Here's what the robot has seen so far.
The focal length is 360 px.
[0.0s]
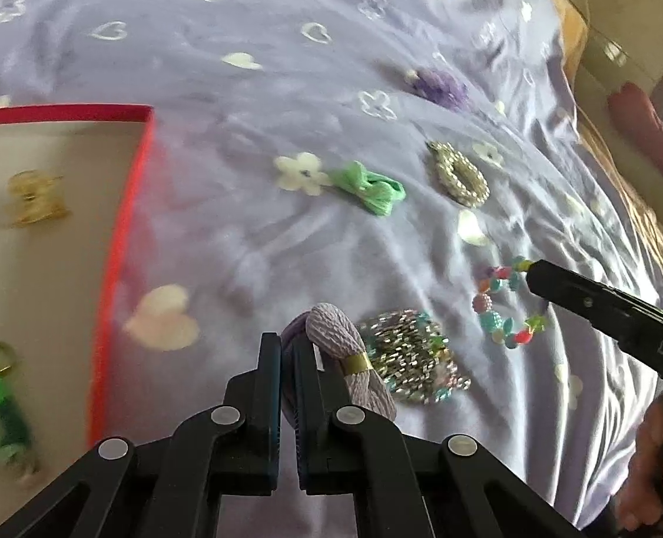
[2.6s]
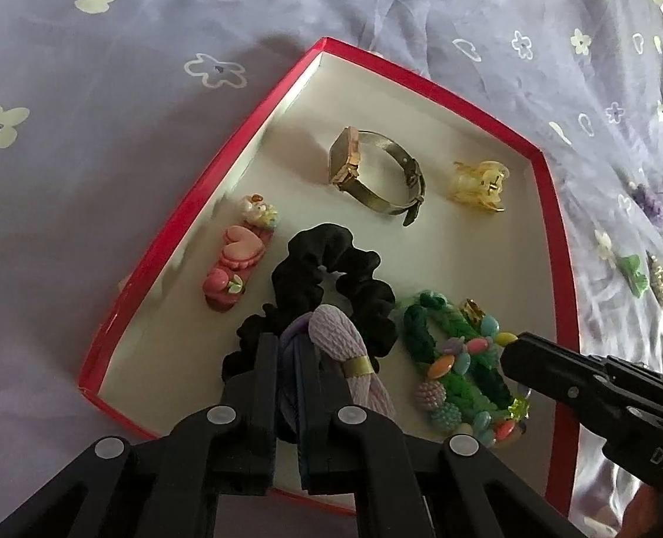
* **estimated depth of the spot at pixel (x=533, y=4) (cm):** 35.7
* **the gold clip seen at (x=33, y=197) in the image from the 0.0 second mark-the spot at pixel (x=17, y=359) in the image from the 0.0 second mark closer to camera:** spot at pixel (x=17, y=359) in the image from the 0.0 second mark
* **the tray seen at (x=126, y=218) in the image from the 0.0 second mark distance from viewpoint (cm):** 17.7
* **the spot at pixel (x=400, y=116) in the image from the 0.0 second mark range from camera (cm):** 35.0
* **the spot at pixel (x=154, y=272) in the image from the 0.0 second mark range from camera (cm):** 18.2
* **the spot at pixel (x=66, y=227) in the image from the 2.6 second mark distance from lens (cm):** 12.5
